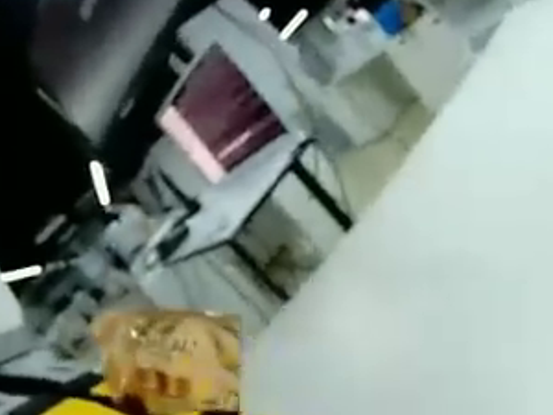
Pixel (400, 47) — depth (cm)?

261.3 centimetres

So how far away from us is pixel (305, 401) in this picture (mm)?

319 millimetres

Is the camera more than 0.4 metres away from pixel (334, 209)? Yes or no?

Yes

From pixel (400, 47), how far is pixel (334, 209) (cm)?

222.9 centimetres

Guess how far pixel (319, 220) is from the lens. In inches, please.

83.1 inches

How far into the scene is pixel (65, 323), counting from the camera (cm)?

436.5 centimetres

